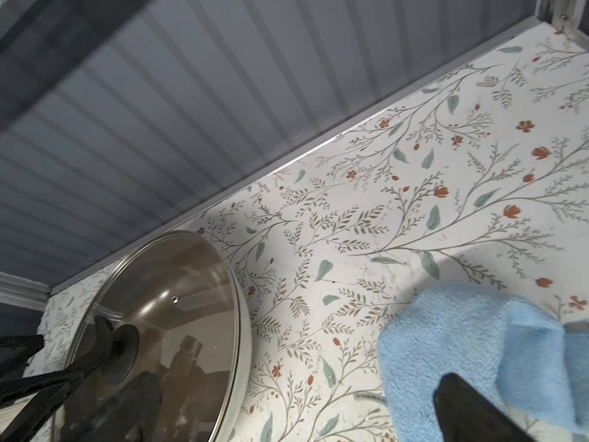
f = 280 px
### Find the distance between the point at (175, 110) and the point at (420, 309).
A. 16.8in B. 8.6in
A.

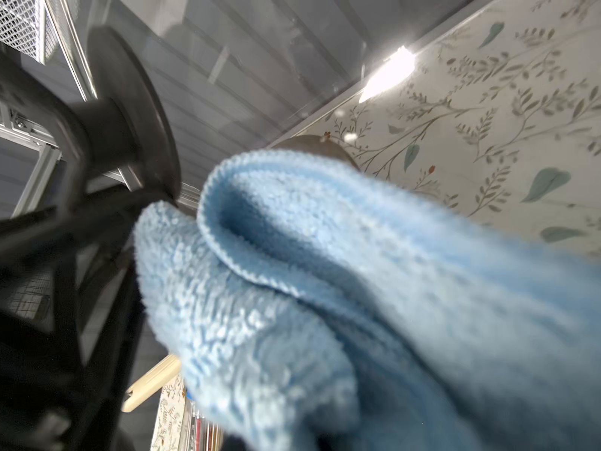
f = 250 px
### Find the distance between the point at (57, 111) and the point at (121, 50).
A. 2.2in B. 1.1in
B.

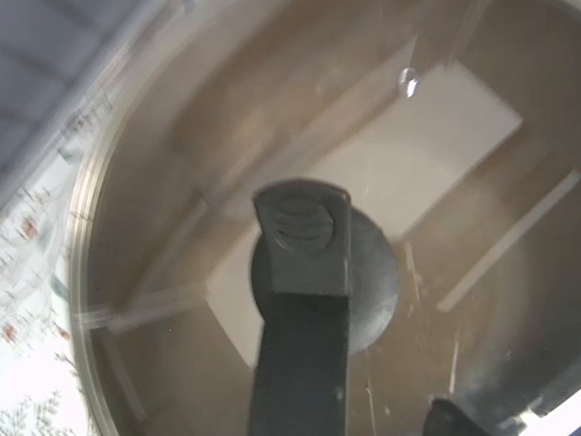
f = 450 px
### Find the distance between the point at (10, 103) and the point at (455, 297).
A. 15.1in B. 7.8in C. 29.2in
A.

